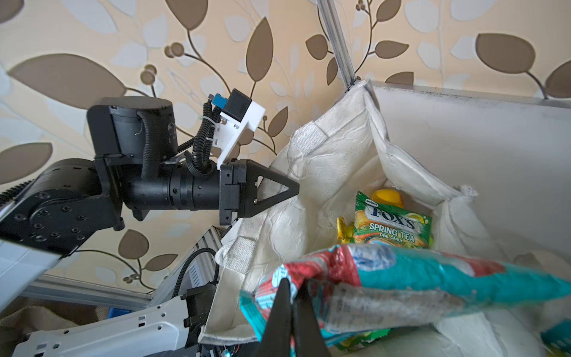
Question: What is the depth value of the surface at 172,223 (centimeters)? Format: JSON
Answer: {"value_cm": 62.0}

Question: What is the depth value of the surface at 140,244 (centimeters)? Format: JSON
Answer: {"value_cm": 59.1}

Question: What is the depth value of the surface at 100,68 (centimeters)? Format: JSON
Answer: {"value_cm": 41.0}

